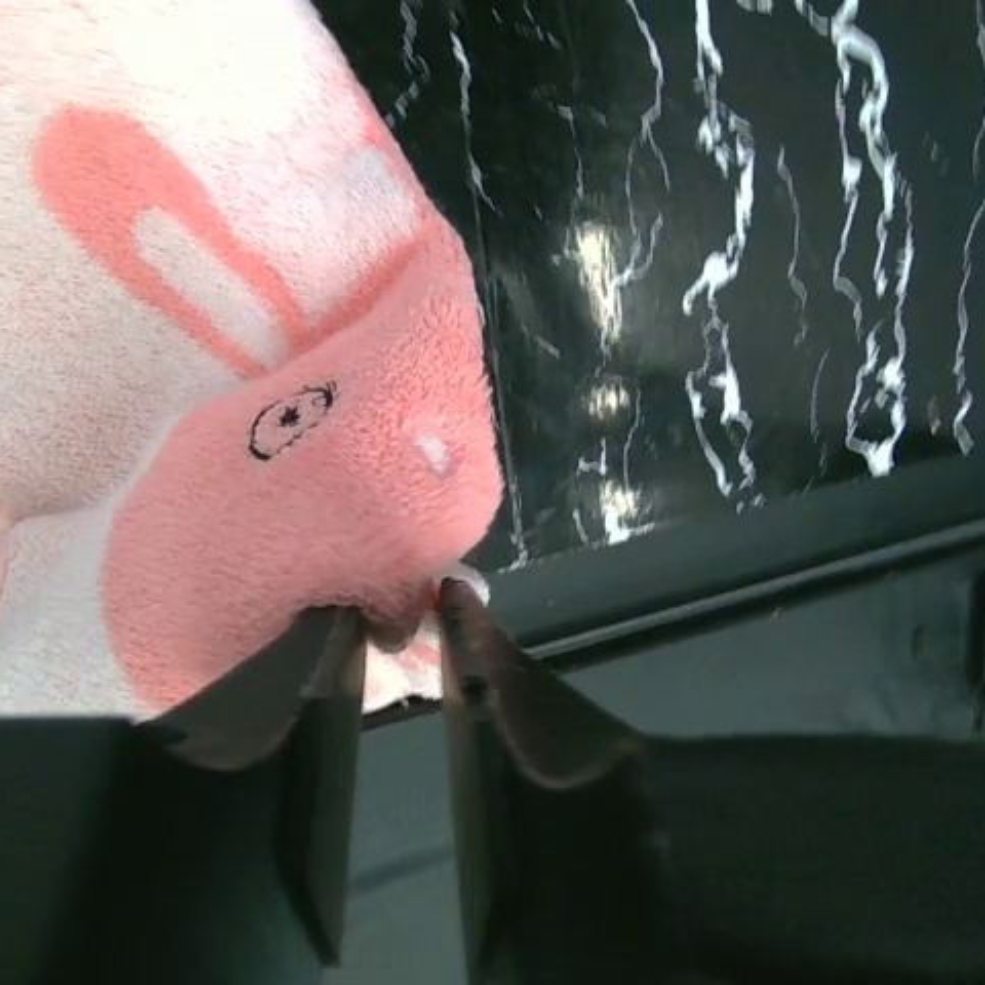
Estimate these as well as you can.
1. Distance the end effector must still advance to come level with the pink towel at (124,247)?
0.082 m.
2. What's the horizontal offset of the pink towel from the tool tip in this view?
It comes to 0.065 m left.
